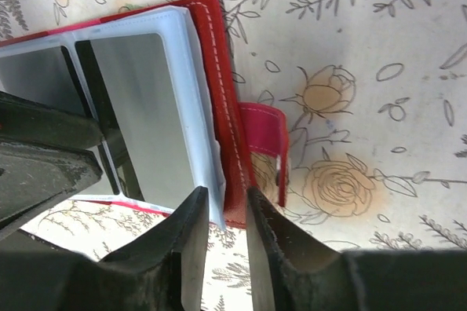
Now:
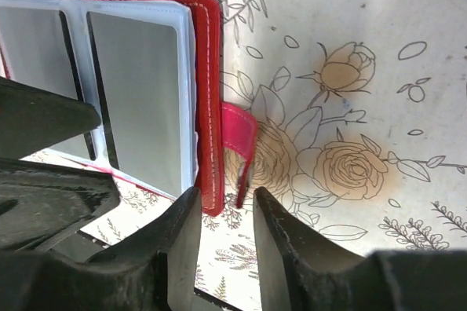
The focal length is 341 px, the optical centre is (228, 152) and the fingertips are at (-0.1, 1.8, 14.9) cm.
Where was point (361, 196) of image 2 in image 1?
[351, 213]
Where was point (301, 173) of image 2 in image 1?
[291, 192]
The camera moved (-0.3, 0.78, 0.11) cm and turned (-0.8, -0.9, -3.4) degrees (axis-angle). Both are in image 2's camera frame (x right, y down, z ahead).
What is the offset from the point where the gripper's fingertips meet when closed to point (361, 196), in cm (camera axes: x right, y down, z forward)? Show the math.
Same point in image 1: (351, 213)
Lens distortion: small
Corrected for the turn = (351, 213) rotated by (0.8, 0.9, 3.4) degrees = (353, 216)
Parallax in y = 216 - 196 = 20 px
Pixels from centre = 216 - 152 = 64 px
Depth = (focal length * move down - pixels from centre * move ahead) / parallax = (341 * 0.78 - 64 * 0.11) / 20 = (265.98 - 7.04) / 20 = 258.94 / 20 = 12.9 cm
Right of the camera = (x - centre x) * depth / focal length = (361 - 228) * 12.9 / 341 = 5.0 cm
Down from the camera = (y - centre y) * depth / focal length = (196 - 152) * 12.9 / 341 = 1.7 cm
Offset = (right, down, depth) - fingertips = (5.0, 1.7, 12.9) - (-0.1, 1.8, 14.9) = (5.1, -0.1, -2.0) cm
If I closed now, would that point be between the fingertips? no
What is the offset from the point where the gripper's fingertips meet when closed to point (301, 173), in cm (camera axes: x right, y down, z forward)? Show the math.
Same point in image 1: (291, 192)
Lens distortion: small
Corrected for the turn = (291, 192) rotated by (0.8, 0.9, 3.4) degrees = (294, 191)
Parallax in y = 191 - 173 = 18 px
Pixels from centre = 191 - 152 = 39 px
Depth = (focal length * move down - pixels from centre * move ahead) / parallax = (341 * 0.78 - 39 * 0.11) / 18 = (265.98 - 4.29) / 18 = 261.69 / 18 = 14.5 cm
Right of the camera = (x - centre x) * depth / focal length = (301 - 228) * 14.5 / 341 = 3.1 cm
Down from the camera = (y - centre y) * depth / focal length = (173 - 152) * 14.5 / 341 = 0.9 cm
Offset = (right, down, depth) - fingertips = (3.1, 0.9, 14.5) - (-0.1, 1.8, 14.9) = (3.2, -0.9, -0.4) cm
If I closed now, would that point be between the fingertips? maybe
